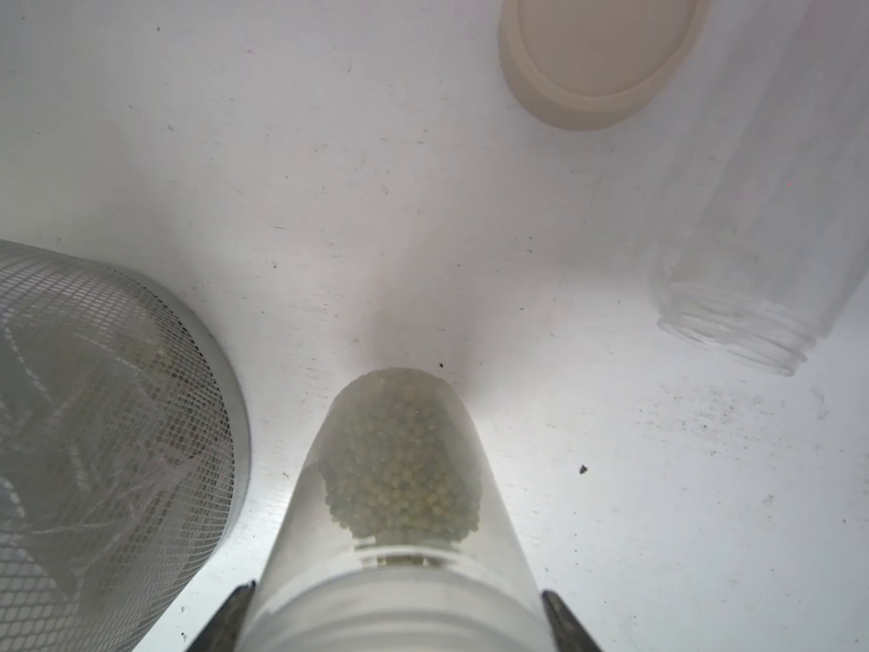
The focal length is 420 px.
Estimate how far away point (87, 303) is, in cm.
17.1
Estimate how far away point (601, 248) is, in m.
0.199
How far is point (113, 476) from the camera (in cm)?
15.1
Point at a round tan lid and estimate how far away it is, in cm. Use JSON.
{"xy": [591, 56], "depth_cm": 18.2}
